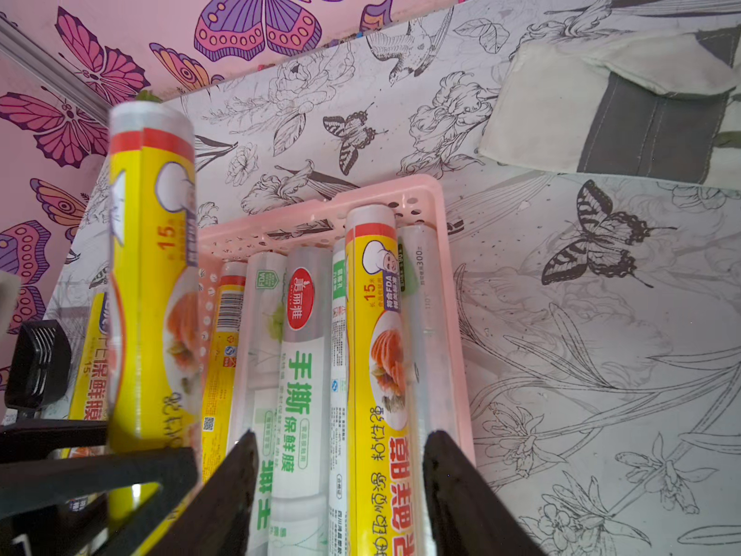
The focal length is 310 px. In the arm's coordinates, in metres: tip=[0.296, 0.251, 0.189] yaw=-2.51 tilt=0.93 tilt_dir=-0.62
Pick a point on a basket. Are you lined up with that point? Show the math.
Basket: at (435, 202)
Spot straight below the gripper: (422, 433)
Offset right in the image: about 0.028 m
Offset up in the image: about 0.138 m
Image right, in the arm's axes = (cos(yaw), sin(yaw)) = (cos(-2.51), sin(-2.51)) = (-0.807, -0.590)
Image up, in the arm's axes = (-sin(yaw), cos(yaw)) = (0.590, -0.807)
Move = offset right * image right + offset up * image up = 0.028 * (-0.807, -0.590) + 0.138 * (0.590, -0.807) = (0.059, -0.128) m
New position = tip + move = (0.296, 0.251) + (0.059, -0.128) = (0.355, 0.123) m
Length of the move = sqrt(0.059^2 + (-0.128)^2) = 0.141 m
Lined up (within 0.02 m)? 0.141 >= 0.02, so no
